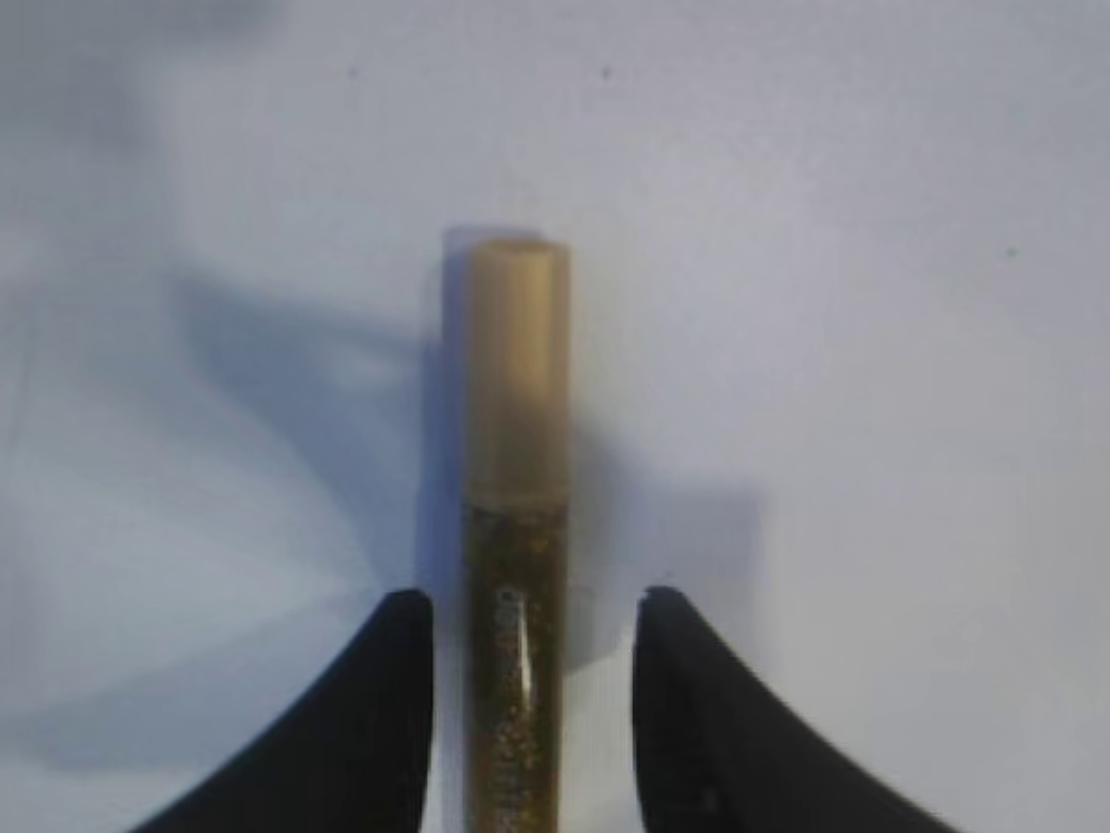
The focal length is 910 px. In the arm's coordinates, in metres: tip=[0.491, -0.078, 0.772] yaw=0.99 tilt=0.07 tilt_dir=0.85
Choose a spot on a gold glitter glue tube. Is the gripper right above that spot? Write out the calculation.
Gold glitter glue tube: at (513, 556)
Spot straight below the gripper: (536, 652)
Gap right in the image ≈ -0.004 m
Gap up in the image ≈ 0.017 m
Image right, in the arm's axes = (cos(yaw), sin(yaw)) = (cos(0.99), sin(0.99)) = (0.549, 0.836)
Image up, in the arm's axes = (-sin(yaw), cos(yaw)) = (-0.836, 0.549)
Move = gap right × image right + gap up × image up = -0.004 × (0.549, 0.836) + 0.017 × (-0.836, 0.549) = (-0.016, 0.006) m
New position = tip + move = (0.491, -0.078) + (-0.016, 0.006) = (0.475, -0.072) m
Length of the move = √((-0.016)² + 0.006²) = 0.017 m
Lined up (within 0.02 m)? 0.017 < 0.02, so yes
